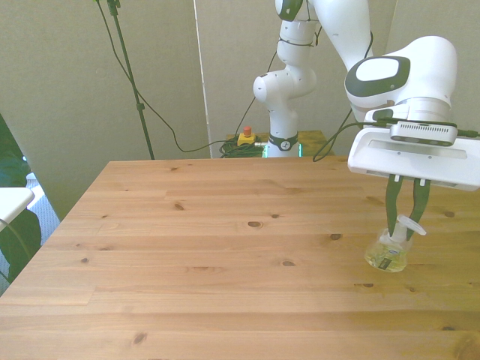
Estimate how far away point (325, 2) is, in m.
0.618
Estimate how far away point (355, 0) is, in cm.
60.3
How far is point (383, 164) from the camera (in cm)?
48.7
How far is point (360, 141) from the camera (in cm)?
50.7
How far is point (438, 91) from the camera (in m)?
0.467
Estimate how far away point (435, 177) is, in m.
0.455
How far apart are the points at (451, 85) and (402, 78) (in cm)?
7.3
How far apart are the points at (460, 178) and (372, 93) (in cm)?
19.3
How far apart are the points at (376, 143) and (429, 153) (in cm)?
7.8
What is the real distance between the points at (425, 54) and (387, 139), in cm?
15.2
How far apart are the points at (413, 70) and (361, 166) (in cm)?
18.0
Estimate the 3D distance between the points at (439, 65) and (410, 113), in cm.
9.0
